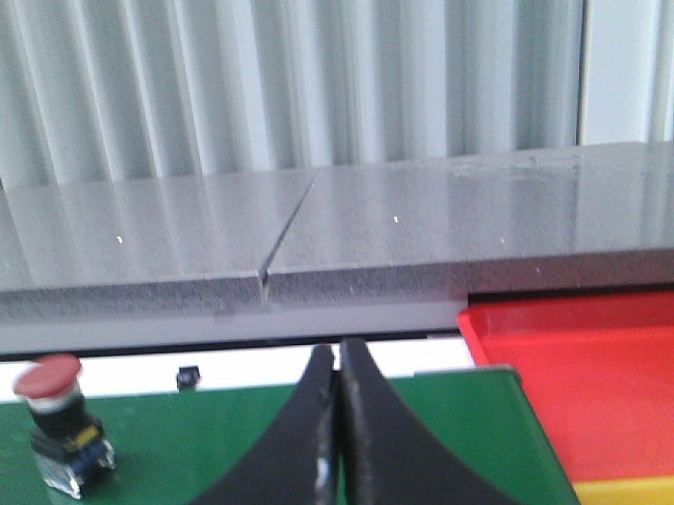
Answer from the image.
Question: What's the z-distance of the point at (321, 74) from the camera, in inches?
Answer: Maybe 41.7 inches.

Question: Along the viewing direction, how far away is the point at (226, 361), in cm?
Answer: That's 57.7 centimetres.

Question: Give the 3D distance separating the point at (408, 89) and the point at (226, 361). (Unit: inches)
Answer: 28.2 inches or so.

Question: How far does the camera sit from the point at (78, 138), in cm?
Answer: 116.0 centimetres from the camera.

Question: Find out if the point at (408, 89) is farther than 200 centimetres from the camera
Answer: No

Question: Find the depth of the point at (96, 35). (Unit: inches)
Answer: 42.3 inches or so.

